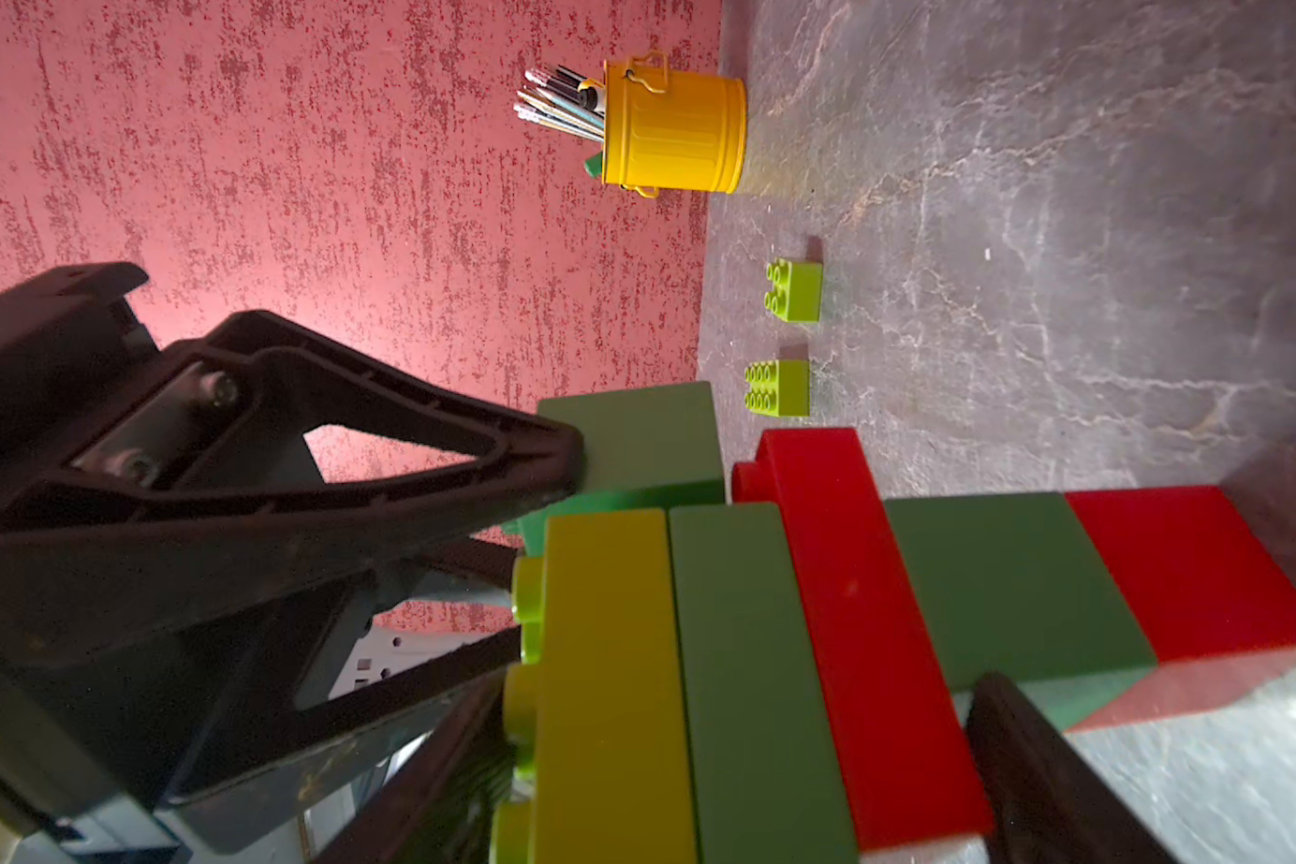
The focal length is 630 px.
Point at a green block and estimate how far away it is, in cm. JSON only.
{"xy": [773, 812], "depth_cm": 7.9}
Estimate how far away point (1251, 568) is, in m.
0.12
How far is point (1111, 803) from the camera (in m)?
0.07
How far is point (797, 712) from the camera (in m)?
0.09
